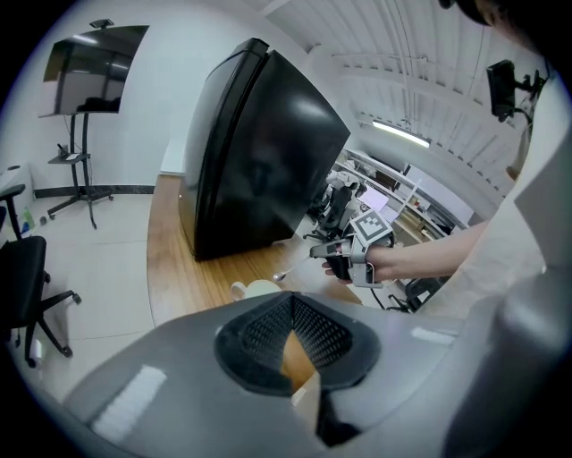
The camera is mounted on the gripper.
### Estimate the distance from the camera to the point seen at (278,276). Report lengths in cm. Just the number.
39.9

### Tell me the distance from the camera to the spot at (260,199). Report lengths in cm. Just the number.
32.7

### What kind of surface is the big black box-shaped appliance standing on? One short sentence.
It's standing on a light brown wood-grain tabletop.

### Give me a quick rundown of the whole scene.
Fisheye view over a gripper in a white-walled room, with a large glossy black appliance on a wooden table. A person's arm reaches in from the right wearing a hand-mounted device with a black-and-white marker on it. There's a screen on a wheeled stand at the left, and shelves and office chairs further back.

### Please give distance of the point seen at (278,276) from the spot at (307,161). Report lengths in cm. Just the number.
34.5

### depth check: the spot at (178,275) vs the spot at (230,132), which is farther
spot at (178,275)

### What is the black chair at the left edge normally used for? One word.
Sitting

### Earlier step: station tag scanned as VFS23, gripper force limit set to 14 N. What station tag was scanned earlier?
Tag VFS23

